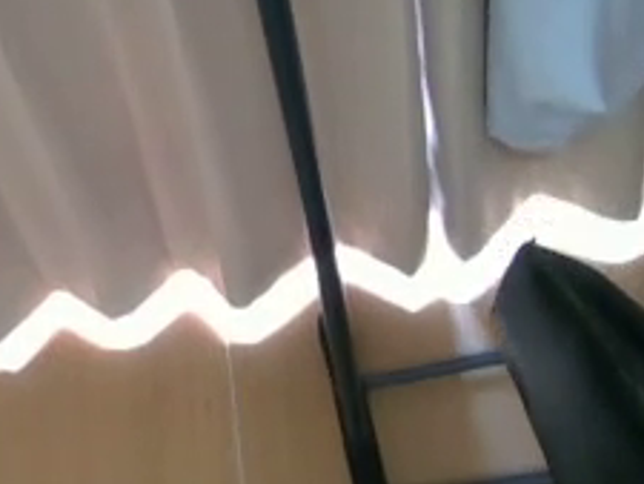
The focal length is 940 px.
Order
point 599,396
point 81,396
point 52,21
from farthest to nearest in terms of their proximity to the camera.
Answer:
1. point 81,396
2. point 52,21
3. point 599,396

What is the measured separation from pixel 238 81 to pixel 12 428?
567 mm

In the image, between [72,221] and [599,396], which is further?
[72,221]

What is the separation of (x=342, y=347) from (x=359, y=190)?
0.276 meters

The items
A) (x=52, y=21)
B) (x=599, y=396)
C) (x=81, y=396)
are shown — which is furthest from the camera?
(x=81, y=396)

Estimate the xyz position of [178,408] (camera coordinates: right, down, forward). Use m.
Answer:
(-0.187, 0.216, 1.214)

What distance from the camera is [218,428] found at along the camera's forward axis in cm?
119.0

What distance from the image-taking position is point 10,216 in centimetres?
117.9

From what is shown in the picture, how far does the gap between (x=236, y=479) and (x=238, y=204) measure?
1.100 ft

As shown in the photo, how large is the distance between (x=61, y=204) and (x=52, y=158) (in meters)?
0.082

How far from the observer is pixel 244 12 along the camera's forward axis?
988 mm

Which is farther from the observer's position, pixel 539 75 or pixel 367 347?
pixel 367 347

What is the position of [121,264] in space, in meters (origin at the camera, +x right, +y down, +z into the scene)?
(-0.268, 0.028, 1.240)

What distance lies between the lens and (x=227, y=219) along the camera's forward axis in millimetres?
1167

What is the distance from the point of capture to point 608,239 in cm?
128.5

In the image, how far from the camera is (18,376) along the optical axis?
1.274 m

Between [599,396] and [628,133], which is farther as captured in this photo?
[628,133]

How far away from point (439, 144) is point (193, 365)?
1.373 feet

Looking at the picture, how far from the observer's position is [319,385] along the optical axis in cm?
121.2

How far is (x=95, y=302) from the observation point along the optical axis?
1.286 m

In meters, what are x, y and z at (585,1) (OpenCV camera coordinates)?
(0.211, -0.201, 0.890)

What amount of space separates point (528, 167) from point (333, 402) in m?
0.356

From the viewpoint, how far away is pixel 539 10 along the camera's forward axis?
92.5 cm
